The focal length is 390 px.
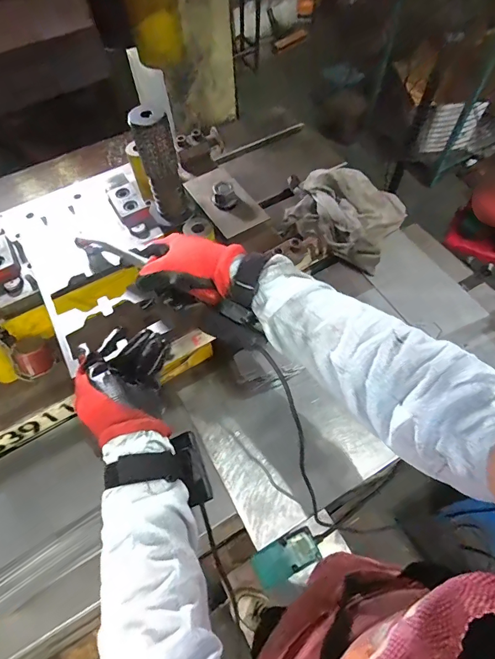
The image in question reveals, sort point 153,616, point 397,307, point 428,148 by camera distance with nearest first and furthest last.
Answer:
1. point 153,616
2. point 397,307
3. point 428,148

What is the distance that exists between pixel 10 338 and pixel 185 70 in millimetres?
688

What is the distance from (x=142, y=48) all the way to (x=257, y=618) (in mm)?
1340

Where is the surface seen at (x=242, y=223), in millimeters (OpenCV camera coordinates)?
(-7, -165, 607)

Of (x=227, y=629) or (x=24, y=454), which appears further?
(x=227, y=629)

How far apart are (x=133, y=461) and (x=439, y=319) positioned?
56.5cm

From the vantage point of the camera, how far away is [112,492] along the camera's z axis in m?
0.34

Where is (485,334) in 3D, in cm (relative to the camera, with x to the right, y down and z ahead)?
(41.4, 0.8, 67.8)

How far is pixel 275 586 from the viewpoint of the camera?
1.14m

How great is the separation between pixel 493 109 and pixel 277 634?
8.973ft

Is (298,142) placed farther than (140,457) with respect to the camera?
Yes

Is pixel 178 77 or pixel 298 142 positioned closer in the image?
pixel 178 77

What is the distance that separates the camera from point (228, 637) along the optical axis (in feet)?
3.70

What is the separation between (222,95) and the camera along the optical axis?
971 mm

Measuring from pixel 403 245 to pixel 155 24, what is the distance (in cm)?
61.1

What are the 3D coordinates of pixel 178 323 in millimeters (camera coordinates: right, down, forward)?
(-100, -8, 566)

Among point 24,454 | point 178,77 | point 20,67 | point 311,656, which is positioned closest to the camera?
point 20,67

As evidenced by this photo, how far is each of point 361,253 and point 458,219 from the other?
1.887 ft

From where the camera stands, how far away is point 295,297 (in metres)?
0.37

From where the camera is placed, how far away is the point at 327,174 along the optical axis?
0.79 m

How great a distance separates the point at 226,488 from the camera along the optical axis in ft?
1.86

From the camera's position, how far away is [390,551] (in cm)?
121.9

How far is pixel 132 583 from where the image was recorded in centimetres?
29.1
